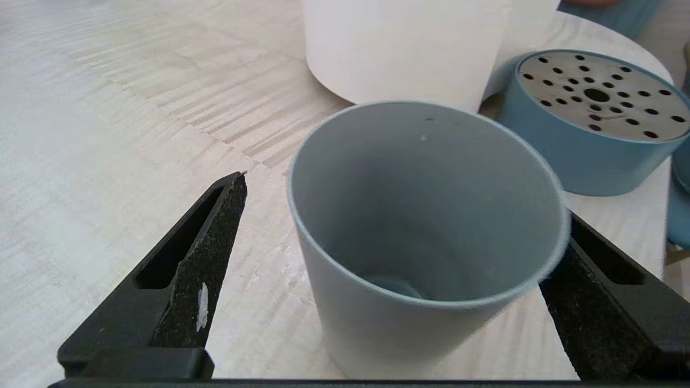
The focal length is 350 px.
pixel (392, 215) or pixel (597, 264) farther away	pixel (392, 215)
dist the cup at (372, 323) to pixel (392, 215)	2.9 inches
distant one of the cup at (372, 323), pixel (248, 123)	pixel (248, 123)
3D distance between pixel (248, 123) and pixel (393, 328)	9.8 inches
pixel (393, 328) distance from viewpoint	3.8 inches
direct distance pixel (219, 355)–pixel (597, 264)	6.2 inches
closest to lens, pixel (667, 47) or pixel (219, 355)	pixel (219, 355)
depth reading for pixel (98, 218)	8.8 inches
